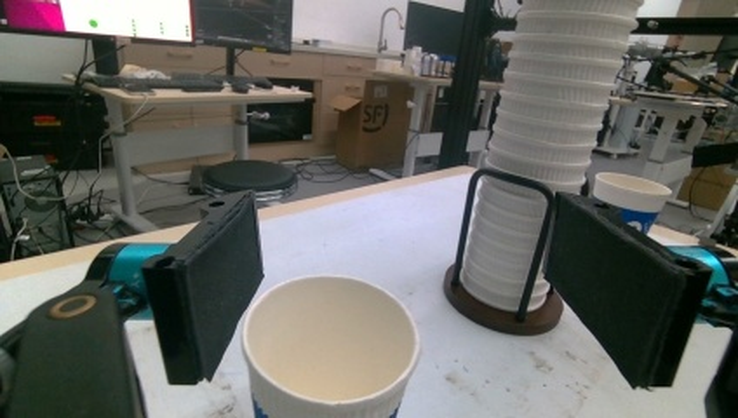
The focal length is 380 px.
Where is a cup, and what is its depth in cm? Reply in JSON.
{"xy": [634, 194], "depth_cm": 41.7}
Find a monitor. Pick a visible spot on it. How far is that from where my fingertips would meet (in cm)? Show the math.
Where the fingertips would meet: pixel (404, 229), depth: about 11.2 cm
Monitor: pixel (244, 23), depth: about 172.0 cm
Ahead = object depth - fingertip depth = 172.0 - 11.2 = 160.8 cm
Right of the fingertips: about -57.6 cm
Down from the fingertips: about -84.8 cm
Total distance = sqrt(ahead^2 + right^2 + down^2) = sqrt(160.8^2 + (-57.6)^2 + (-84.8)^2) = 190.7 cm
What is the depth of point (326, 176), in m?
2.62
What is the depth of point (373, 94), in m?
2.61
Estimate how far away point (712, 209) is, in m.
2.80
